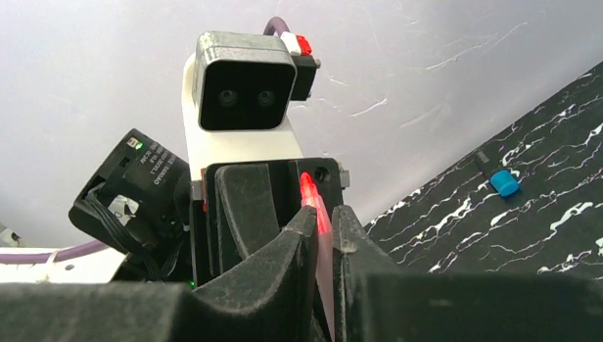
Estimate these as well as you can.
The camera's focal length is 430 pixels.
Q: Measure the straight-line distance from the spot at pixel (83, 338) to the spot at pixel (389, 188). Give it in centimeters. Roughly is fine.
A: 66cm.
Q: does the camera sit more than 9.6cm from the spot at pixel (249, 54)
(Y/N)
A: Y.
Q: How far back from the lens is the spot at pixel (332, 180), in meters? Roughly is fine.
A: 0.20m.
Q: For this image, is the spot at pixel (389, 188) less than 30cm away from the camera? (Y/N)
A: N.
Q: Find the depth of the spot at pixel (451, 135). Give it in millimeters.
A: 647mm.
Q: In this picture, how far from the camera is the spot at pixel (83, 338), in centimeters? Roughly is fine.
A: 3cm.
